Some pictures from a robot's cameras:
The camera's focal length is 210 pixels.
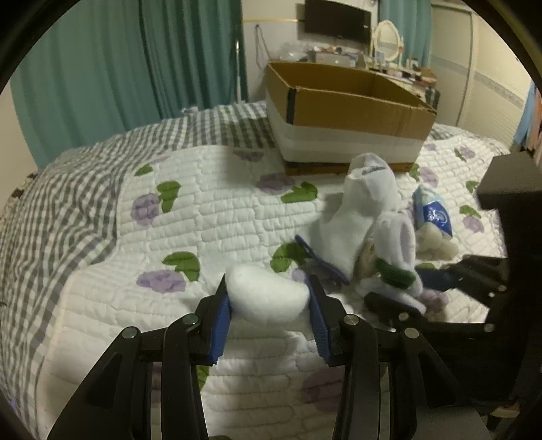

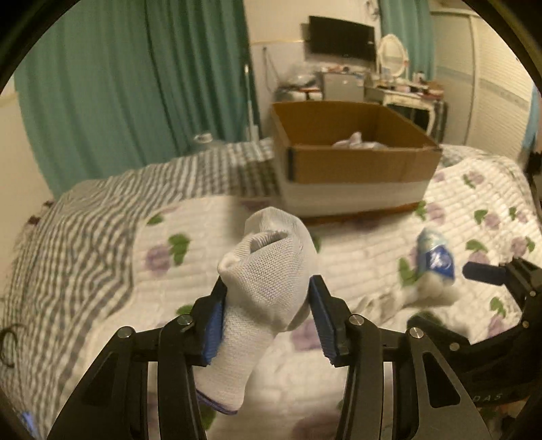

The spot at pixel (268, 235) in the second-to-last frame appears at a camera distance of 19.7 centimeters.
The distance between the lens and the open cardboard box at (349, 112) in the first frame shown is 17.6 centimeters.
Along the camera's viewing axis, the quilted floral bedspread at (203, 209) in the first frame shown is 20.9 centimeters out.
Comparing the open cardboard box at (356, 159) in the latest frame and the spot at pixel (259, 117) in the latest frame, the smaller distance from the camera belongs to the open cardboard box at (356, 159) in the latest frame.
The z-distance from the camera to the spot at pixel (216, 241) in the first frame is 19.5 centimeters.
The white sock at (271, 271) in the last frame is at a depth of 9.6 centimeters.
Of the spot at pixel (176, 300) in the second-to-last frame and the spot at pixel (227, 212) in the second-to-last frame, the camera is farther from the spot at pixel (227, 212) in the second-to-last frame.
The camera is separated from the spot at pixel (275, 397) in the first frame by 10.4 centimeters.
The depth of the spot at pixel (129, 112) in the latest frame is 100.4 centimeters.
